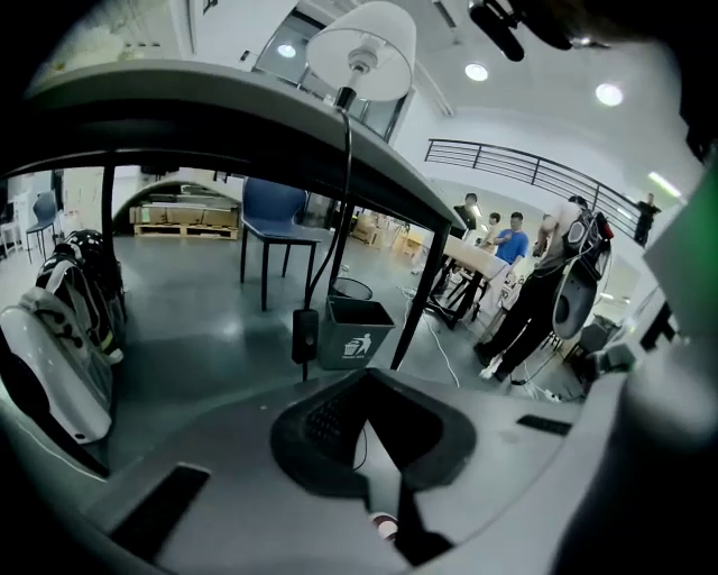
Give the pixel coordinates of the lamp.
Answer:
[361,52]

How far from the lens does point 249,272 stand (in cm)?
116.5

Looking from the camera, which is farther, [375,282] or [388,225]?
[388,225]

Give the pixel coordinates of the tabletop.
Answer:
(224, 88)

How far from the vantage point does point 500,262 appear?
3.392ft

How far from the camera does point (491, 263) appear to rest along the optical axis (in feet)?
3.546

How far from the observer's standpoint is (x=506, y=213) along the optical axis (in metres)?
3.541

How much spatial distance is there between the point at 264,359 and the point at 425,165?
5.506 metres

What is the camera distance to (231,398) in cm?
43.3

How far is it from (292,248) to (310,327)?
6.539 ft

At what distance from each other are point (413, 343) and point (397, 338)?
0.125 m

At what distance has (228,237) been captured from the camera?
1592mm

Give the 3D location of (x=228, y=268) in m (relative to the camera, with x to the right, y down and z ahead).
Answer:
(-1.012, -0.124, 1.098)

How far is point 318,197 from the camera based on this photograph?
11.133 feet

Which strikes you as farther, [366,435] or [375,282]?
[375,282]

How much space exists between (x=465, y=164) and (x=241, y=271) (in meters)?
5.140

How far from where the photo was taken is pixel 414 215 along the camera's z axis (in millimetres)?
376

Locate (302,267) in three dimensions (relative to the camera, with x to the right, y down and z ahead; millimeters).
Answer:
(-560, -165, 1560)

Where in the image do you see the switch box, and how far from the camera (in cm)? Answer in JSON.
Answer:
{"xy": [303, 336], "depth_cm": 16.8}

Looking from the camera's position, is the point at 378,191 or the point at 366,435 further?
the point at 366,435
